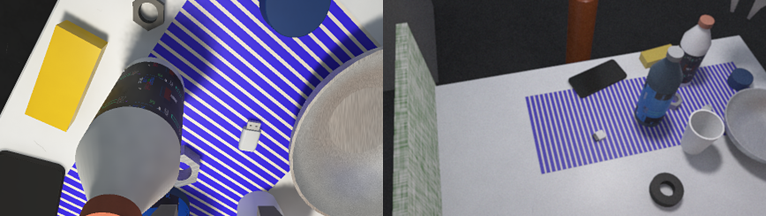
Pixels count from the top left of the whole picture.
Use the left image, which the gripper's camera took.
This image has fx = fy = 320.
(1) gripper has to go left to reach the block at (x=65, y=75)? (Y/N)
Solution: Y.
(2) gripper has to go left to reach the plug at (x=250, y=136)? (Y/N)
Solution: N.
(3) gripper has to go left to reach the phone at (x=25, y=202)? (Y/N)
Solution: Y.
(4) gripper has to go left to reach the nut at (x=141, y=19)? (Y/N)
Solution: Y.
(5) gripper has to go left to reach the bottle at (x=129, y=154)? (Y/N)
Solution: Y.
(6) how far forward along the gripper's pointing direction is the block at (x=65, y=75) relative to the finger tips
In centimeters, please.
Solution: 18 centimeters.
